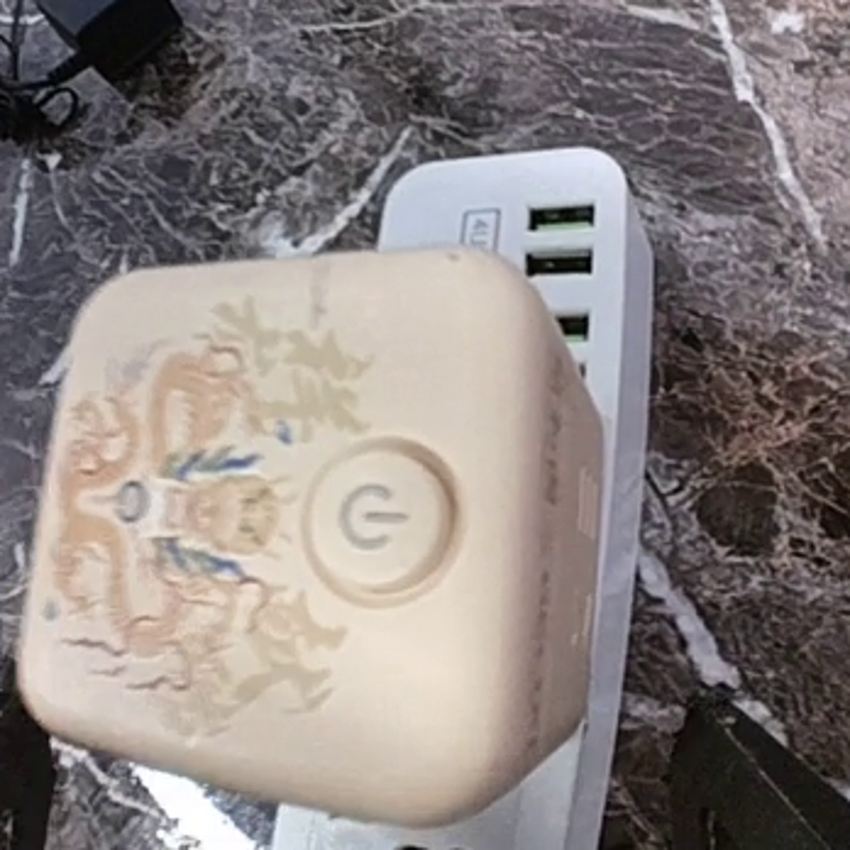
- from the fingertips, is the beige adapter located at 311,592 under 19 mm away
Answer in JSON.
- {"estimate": false}
